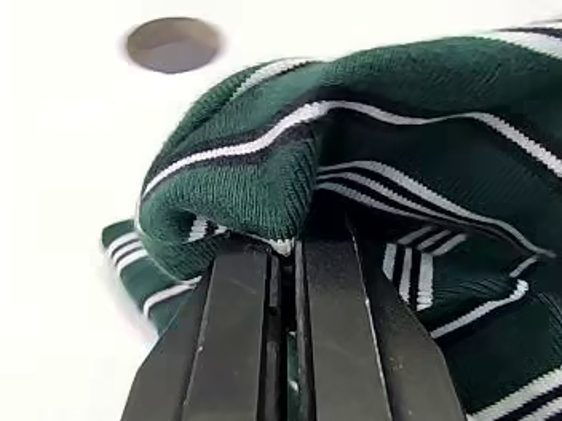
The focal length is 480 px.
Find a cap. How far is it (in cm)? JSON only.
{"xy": [171, 43], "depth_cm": 28.3}
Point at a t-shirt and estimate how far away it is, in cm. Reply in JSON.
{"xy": [481, 144], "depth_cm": 8.3}
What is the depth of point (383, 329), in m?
0.064
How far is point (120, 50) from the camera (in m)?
0.278
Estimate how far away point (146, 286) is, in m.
0.164
